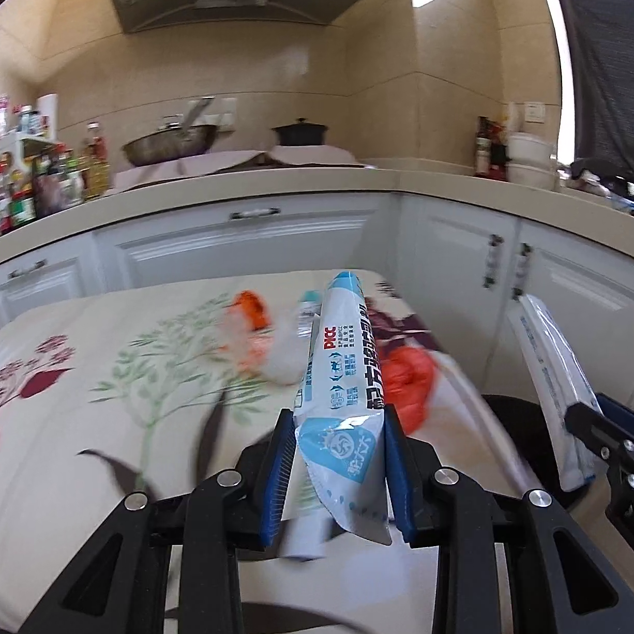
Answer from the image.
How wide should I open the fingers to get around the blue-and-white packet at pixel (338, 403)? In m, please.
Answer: 0.033
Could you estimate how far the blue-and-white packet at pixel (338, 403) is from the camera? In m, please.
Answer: 0.114
